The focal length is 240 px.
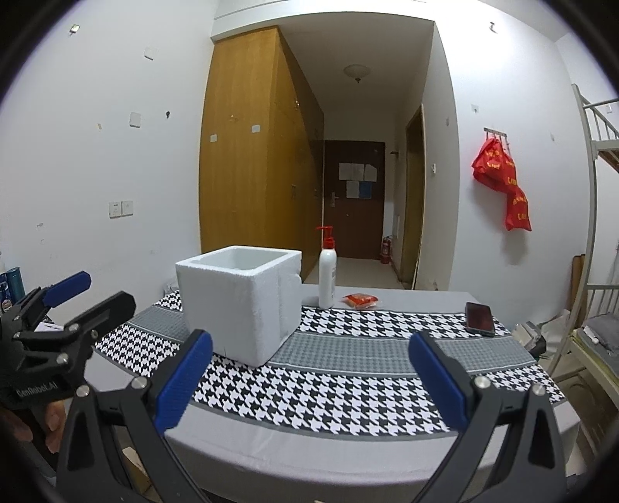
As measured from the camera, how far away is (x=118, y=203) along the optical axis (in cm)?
93.3

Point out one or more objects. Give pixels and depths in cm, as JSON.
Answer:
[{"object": "pump bottle", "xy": [327, 281], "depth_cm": 55.7}, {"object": "cloth", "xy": [347, 372], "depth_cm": 35.2}, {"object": "small packet", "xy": [359, 300], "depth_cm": 57.5}, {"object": "phone", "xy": [479, 318], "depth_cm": 46.4}]

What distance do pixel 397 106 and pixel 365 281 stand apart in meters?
2.748

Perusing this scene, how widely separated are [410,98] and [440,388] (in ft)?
10.115

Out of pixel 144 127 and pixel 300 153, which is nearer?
pixel 144 127

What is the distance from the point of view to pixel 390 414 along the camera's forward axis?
257 mm

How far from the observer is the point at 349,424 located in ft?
0.809

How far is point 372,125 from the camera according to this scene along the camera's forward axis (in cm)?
346.5

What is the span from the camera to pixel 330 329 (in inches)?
19.02

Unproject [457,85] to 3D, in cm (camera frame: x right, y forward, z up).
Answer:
(97.3, 99.8, 117.9)

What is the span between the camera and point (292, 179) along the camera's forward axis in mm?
2131

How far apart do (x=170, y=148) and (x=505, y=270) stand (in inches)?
96.17

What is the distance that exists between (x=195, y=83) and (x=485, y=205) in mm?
2253

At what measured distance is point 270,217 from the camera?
1.679 m

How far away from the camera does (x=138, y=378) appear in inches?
2.47

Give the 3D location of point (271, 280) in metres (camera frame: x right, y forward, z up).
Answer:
(-0.059, 0.359, -0.026)

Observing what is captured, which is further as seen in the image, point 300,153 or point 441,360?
point 300,153

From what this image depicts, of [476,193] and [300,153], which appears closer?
[476,193]
